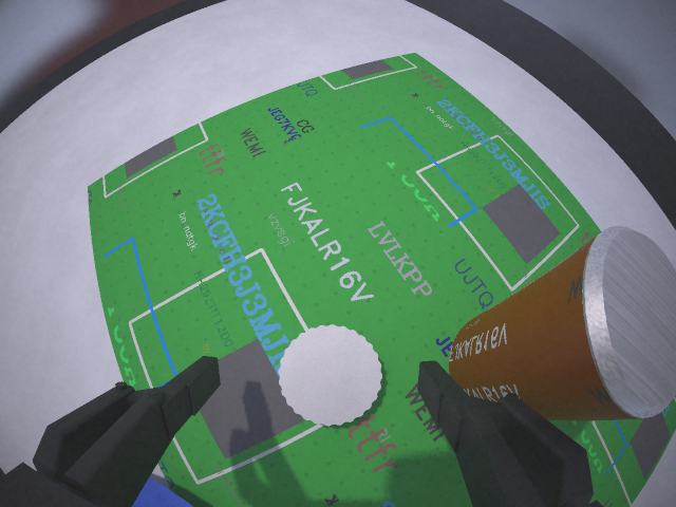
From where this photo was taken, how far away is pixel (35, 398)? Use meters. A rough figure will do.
roughly 0.14 m

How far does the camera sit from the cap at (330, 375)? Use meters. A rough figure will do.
roughly 0.15 m

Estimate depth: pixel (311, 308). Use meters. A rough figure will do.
roughly 0.18 m

